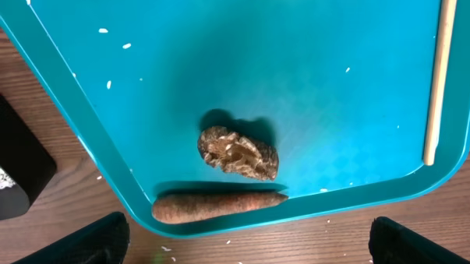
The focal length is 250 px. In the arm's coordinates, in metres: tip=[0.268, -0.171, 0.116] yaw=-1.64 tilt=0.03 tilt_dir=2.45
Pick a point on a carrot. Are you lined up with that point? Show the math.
Carrot: at (179, 209)
Spot straight below the gripper: (252, 108)
Error right in the image ≈ -0.065 m
Error up in the image ≈ -0.090 m
Image right, in the arm's axes = (cos(yaw), sin(yaw)) = (cos(-1.64), sin(-1.64)) = (-0.069, -0.998)
Image up, in the arm's axes = (-sin(yaw), cos(yaw)) = (0.998, -0.069)
Move = error right × image right + error up × image up = -0.065 × (-0.069, -0.998) + (-0.090) × (0.998, -0.069) = (-0.085, 0.071) m
Target = tip + move = (0.268, -0.171) + (-0.085, 0.071) = (0.183, -0.100) m
Distance to move = √((-0.085)² + 0.071²) = 0.111 m
Lined up (within 0.02 m)? 0.111 ≥ 0.02, so no
